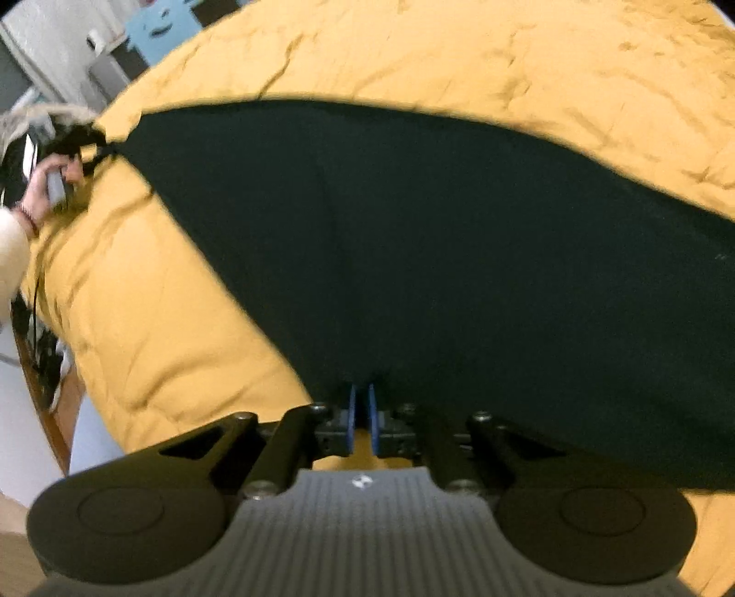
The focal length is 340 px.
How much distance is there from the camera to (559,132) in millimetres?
222

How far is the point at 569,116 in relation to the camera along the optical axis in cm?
22.9

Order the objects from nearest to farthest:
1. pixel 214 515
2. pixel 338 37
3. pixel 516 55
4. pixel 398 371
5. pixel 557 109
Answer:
pixel 214 515, pixel 398 371, pixel 557 109, pixel 516 55, pixel 338 37

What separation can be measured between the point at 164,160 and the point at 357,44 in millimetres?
300

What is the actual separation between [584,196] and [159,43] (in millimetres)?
1965

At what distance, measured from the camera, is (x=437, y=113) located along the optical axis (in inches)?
10.29

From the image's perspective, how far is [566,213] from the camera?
0.581ft

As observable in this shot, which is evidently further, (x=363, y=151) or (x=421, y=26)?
(x=421, y=26)

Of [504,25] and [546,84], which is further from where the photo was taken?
[504,25]

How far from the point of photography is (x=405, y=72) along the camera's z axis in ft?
1.01

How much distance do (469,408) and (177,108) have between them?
0.56 metres

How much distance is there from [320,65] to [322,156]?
0.748 feet

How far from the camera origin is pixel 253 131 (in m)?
0.30

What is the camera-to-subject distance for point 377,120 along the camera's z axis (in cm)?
26.4

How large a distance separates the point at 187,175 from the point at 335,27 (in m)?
0.40

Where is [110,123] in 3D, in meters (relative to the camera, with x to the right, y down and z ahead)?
(-0.506, -0.365, 0.471)

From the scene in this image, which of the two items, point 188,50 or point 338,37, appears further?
point 188,50

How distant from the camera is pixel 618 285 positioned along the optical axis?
5.79 inches

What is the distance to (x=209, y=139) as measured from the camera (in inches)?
12.38

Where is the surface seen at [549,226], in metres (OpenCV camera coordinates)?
(0.107, -0.047, 0.177)

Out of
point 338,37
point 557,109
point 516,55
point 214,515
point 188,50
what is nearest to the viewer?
point 214,515

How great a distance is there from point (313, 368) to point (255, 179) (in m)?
0.17

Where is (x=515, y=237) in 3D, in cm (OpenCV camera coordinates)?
(8.5, -4.0, 18.2)
